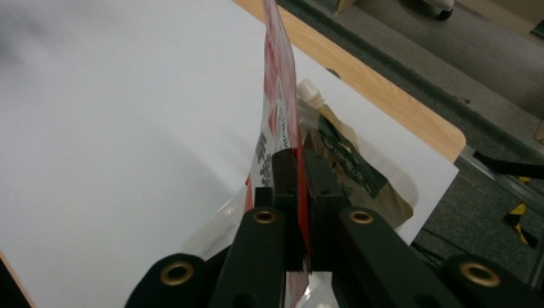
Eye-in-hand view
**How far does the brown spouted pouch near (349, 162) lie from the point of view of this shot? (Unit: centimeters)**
About 22.9 cm.

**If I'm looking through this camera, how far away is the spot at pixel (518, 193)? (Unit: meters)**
About 1.129 m.

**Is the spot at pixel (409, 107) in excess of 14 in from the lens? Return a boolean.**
True

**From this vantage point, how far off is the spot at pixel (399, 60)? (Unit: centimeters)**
About 143.9 cm.

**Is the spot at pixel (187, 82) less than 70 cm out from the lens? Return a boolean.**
True

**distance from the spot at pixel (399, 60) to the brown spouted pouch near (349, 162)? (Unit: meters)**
About 1.437 m.

